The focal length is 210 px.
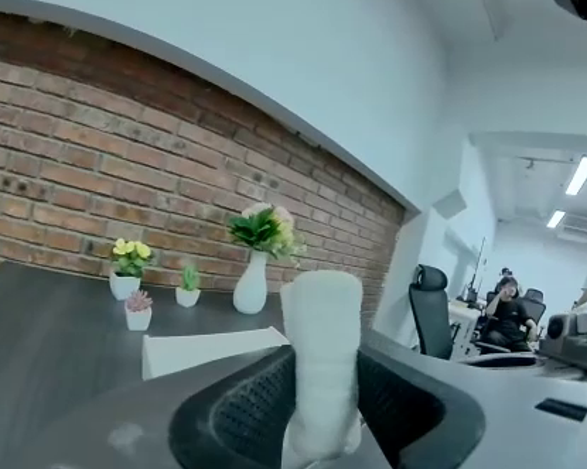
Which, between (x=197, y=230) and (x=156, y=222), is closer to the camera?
(x=156, y=222)

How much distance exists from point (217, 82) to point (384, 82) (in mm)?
830

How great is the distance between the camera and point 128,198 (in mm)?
560

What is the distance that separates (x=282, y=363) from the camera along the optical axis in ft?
0.266

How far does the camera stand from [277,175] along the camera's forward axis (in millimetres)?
838

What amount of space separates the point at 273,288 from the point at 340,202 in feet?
1.757

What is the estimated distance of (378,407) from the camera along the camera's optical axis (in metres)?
0.067

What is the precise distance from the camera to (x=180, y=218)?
662 mm

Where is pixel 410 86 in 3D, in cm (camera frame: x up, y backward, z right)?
(93.4, -105.8, 70.1)

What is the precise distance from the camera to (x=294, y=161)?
0.869 metres

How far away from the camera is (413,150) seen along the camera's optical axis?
3.847ft

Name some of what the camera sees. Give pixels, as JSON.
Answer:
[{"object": "brick wall", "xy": [34, 150]}]

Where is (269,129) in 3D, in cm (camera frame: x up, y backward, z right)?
(40.2, -77.6, -9.7)

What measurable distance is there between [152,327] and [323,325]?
50.2 cm

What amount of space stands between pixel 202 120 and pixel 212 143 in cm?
8.1

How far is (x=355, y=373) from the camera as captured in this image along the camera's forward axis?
0.274ft

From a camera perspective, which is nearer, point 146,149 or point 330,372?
point 330,372

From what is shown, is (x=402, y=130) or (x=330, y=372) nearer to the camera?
(x=330, y=372)
